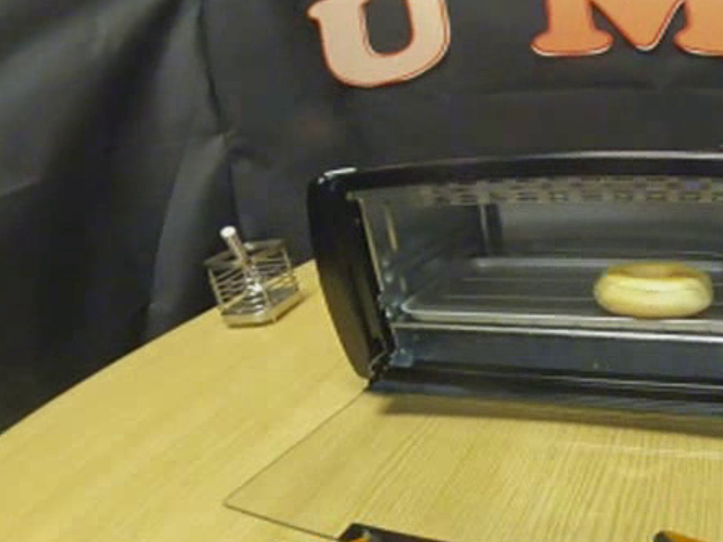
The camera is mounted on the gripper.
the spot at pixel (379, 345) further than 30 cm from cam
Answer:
Yep
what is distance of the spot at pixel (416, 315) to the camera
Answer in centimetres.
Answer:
40.3
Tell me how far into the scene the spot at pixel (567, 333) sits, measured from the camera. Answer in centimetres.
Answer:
32.0
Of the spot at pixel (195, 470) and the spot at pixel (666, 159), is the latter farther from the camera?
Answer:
Nope
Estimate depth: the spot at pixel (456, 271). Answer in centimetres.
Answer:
50.1
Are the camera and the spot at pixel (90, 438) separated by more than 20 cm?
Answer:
Yep
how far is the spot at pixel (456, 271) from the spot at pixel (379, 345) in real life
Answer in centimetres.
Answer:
13.4
